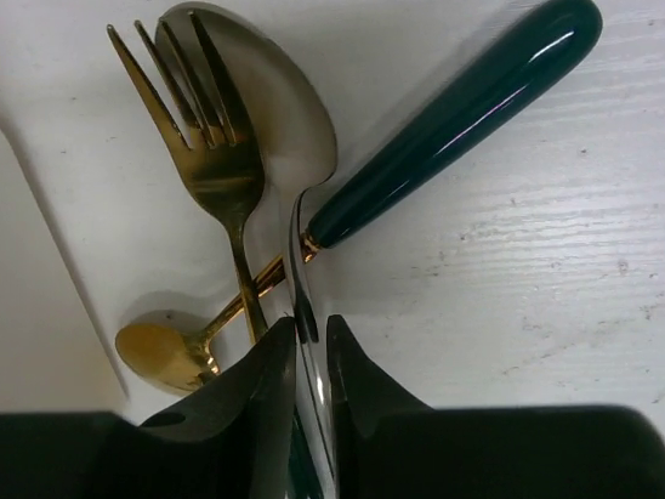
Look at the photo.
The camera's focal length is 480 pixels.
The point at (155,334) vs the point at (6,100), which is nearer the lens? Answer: point at (6,100)
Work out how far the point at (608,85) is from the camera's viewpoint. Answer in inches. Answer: 4.5
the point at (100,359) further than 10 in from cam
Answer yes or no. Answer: No
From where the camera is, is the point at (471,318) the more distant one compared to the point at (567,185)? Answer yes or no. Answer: Yes
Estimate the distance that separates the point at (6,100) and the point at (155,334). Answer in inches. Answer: 3.3
